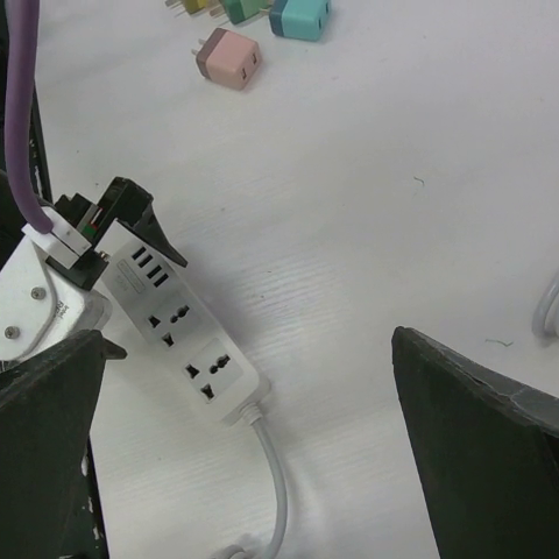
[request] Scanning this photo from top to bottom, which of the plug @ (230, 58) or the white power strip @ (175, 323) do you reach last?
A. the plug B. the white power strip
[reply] B
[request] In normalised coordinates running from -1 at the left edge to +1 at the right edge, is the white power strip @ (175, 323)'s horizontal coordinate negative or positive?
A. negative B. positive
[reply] A
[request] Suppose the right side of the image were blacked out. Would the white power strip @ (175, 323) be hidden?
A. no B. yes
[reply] A
